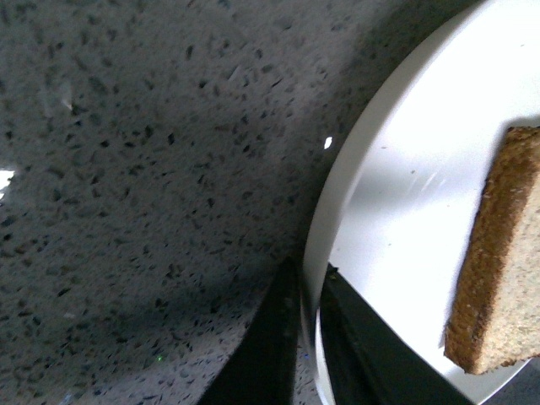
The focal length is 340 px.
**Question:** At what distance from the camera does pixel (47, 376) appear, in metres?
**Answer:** approximately 0.079 m

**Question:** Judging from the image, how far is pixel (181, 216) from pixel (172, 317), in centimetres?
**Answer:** approximately 2.9 cm

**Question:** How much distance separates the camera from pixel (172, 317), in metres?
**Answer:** approximately 0.089 m

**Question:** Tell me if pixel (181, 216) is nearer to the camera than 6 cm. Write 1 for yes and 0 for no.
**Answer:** 0

